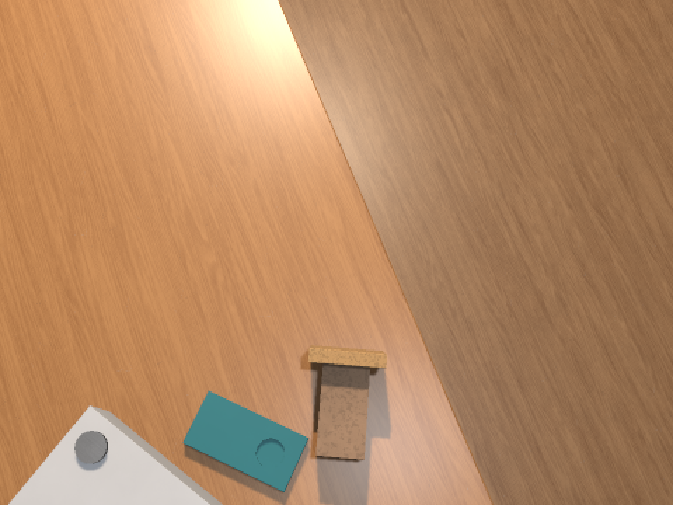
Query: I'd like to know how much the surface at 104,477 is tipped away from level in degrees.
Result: 0°.
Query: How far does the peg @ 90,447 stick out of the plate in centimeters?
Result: 0.7 cm.
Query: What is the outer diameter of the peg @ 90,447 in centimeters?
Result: 3.0 cm.
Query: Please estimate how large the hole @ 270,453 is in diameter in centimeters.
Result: 2.9 cm.
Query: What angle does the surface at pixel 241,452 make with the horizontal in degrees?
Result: 0°.
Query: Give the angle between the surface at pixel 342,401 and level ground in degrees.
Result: 0°.
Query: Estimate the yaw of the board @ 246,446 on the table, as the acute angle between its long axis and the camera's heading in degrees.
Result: 70°.
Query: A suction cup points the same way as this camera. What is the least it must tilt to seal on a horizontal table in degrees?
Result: 15°.
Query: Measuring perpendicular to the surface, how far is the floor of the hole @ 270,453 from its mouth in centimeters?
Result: 0.4 cm.
